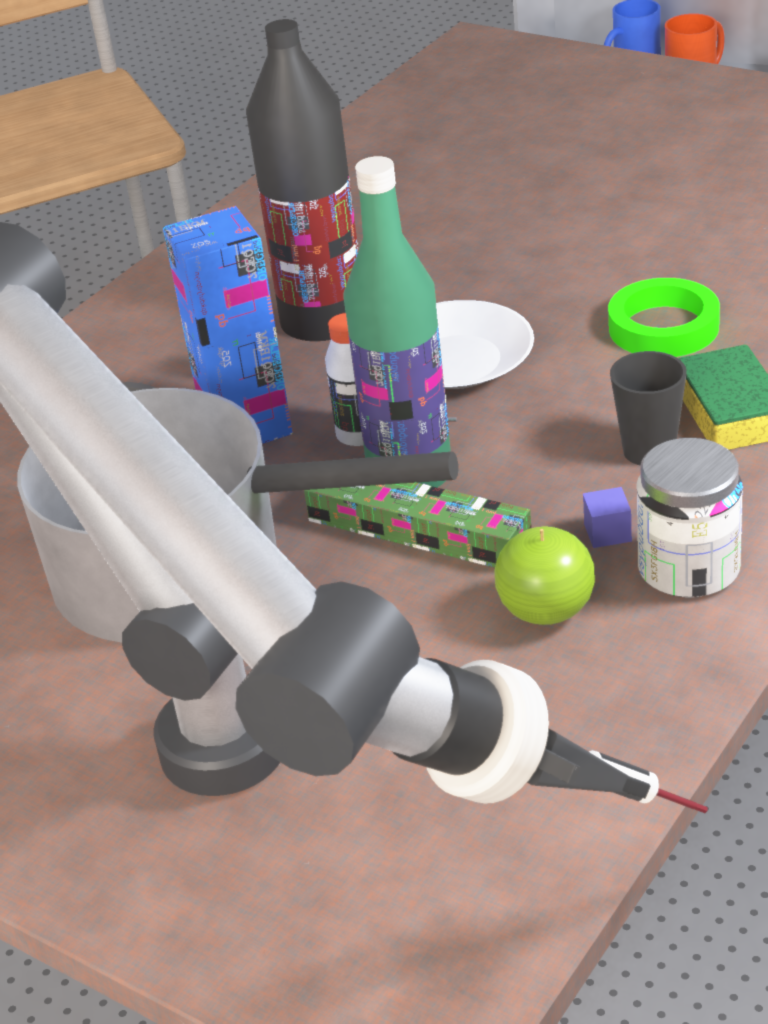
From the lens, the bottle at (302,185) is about 1.68 m away.
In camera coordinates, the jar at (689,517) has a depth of 1.38 m.
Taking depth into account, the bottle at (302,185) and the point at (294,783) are 0.62 m apart.
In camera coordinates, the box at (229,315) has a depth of 1.57 m.
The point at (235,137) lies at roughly 4.18 m from the camera.
